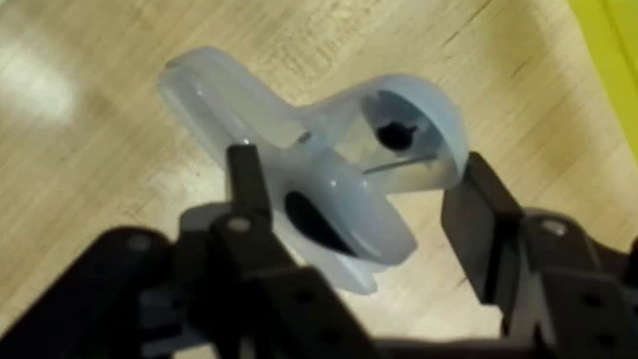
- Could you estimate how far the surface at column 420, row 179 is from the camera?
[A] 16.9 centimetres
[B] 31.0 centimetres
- [A] 16.9 centimetres
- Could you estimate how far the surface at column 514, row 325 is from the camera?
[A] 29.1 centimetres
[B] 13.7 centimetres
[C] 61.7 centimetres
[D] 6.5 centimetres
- [B] 13.7 centimetres
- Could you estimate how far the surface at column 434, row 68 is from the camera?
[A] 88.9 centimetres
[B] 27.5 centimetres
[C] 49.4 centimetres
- [B] 27.5 centimetres
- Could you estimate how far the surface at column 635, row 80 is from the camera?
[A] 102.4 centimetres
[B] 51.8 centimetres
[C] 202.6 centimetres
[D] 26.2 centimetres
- [D] 26.2 centimetres
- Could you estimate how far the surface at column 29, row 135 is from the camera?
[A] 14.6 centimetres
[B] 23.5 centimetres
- [B] 23.5 centimetres
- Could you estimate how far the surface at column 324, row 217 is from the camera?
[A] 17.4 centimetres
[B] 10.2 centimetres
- [A] 17.4 centimetres
